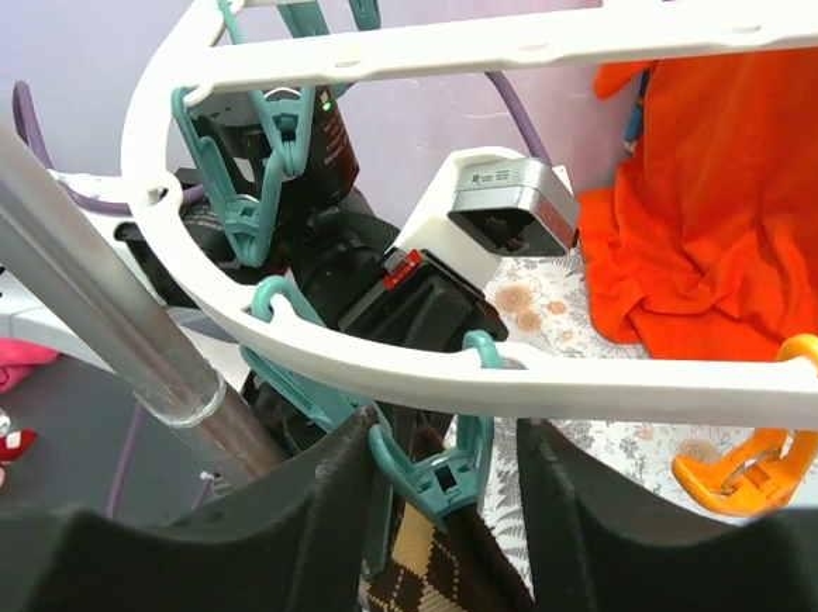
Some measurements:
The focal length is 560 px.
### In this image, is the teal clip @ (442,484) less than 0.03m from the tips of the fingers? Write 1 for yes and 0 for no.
1

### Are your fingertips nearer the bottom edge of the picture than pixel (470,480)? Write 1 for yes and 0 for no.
0

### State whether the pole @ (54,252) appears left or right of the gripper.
left

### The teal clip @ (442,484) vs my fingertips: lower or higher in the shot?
lower

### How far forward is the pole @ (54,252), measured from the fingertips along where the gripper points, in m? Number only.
0.010

